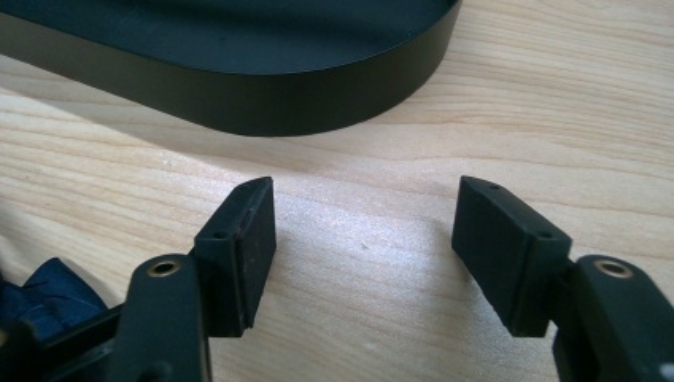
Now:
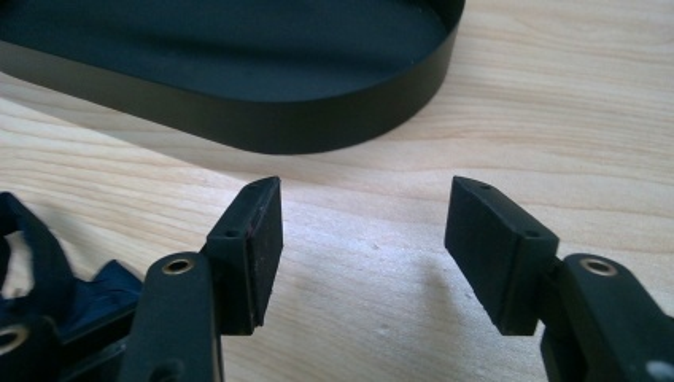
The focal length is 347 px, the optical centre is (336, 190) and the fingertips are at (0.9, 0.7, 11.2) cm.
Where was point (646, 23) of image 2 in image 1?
[661, 1]
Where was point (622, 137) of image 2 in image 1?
[635, 128]
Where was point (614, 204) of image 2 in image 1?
[626, 203]
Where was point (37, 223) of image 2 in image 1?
out of view
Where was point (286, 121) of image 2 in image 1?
[264, 98]
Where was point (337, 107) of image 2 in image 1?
[324, 83]
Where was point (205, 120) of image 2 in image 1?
[171, 93]
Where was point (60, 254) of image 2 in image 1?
out of view
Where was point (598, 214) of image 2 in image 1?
[609, 214]
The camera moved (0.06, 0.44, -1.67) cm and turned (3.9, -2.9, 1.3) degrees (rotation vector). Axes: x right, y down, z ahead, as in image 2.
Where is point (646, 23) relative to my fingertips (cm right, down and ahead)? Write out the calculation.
In image 1: (661, 1)
Lens distortion: small
With the camera's turn undone = (661, 1) rotated by (-3.9, 2.9, -1.3) degrees = (679, 15)
Disparity in x = 679 - 646 = 33 px
Pixels from centre = 679 - 336 = 343 px
Depth = (focal length * move right - pixels from centre * move ahead) / disparity = (347 * 0.06 - 343 * (-1.67)) / 33 = (20.82 - (-572.81)) / 33 = 593.63 / 33 = 18.0 cm
Right of the camera ≈ 16.2 cm
Down from the camera ≈ -8.8 cm
Offset = (right, down, depth) - fingertips = (16.2, -8.8, 18.0) - (0.9, 0.7, 11.2) = (15.3, -9.5, 6.8) cm
Between the fingers? no
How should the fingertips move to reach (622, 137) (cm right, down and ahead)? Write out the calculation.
In image 1: (635, 128)
Lens distortion: small
With the camera's turn undone = (635, 128) rotated by (-3.9, 2.9, -1.3) degrees = (662, 143)
Disparity in x = 662 - 622 = 40 px
Pixels from centre = 662 - 336 = 326 px
Depth = (focal length * move right - pixels from centre * move ahead) / disparity = (347 * 0.06 - 326 * (-1.67)) / 40 = (20.82 - (-544.42)) / 40 = 565.24 / 40 = 14.1 cm
Right of the camera ≈ 11.8 cm
Down from the camera ≈ -2.2 cm
Offset = (right, down, depth) - fingertips = (11.8, -2.2, 14.1) - (0.9, 0.7, 11.2) = (10.9, -2.9, 2.9) cm
Between the fingers? no
